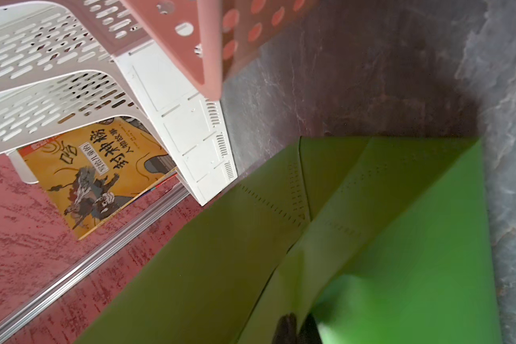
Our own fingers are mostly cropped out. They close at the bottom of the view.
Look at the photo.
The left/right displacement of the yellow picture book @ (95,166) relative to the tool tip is 28.3 cm to the left.
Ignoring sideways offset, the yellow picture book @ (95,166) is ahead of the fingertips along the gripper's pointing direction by 28.1 cm.
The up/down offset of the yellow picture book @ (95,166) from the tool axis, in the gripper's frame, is 6.6 cm down.
